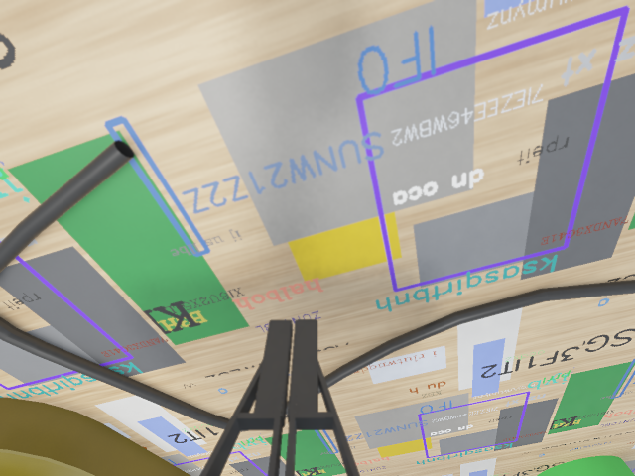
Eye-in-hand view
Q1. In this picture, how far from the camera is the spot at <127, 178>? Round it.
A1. 9 cm.

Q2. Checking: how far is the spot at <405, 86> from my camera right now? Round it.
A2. 9 cm.

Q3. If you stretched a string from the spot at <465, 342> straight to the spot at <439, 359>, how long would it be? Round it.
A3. 2 cm.

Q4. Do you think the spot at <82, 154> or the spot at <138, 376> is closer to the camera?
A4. The spot at <82, 154>.

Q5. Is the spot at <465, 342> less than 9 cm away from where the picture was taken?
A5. No.

